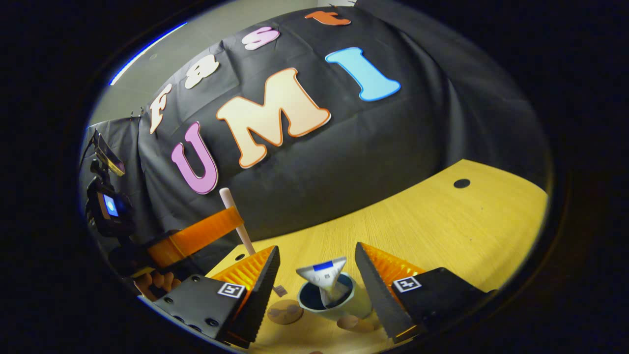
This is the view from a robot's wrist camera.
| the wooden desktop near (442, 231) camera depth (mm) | 226 |
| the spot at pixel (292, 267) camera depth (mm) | 341 |
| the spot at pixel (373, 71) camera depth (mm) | 412 |
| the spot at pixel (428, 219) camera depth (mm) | 288 |
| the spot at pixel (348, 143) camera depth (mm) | 494 |
